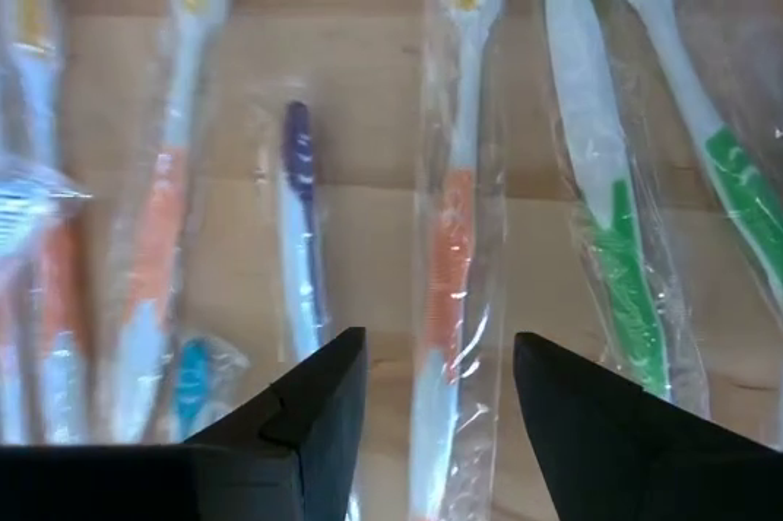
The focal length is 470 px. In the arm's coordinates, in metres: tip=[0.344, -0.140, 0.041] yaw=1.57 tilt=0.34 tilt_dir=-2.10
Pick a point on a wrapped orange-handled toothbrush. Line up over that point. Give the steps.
Wrapped orange-handled toothbrush: pixel (449, 278)
Where the gripper would land: (461, 317)
Error right in the picture ≈ -0.003 m
Error up in the picture ≈ 0.011 m
Picture right, in the arm's axes = (cos(yaw), sin(yaw)) = (cos(1.57), sin(1.57)) = (0.001, 1.000)
Picture up, in the arm's axes = (-sin(yaw), cos(yaw)) = (-1.000, 0.001)
Move = error right · picture right + error up · picture up = -0.003 · (0.001, 1.000) + 0.011 · (-1.000, 0.001) = (-0.011, -0.003) m
Goal = tip + move = (0.344, -0.140) + (-0.011, -0.003) = (0.333, -0.143) m
Length of the move = √((-0.011)² + (-0.003)²) = 0.011 m
Lined up before the move (within 0.02 m)? 0.011 < 0.02, so yes
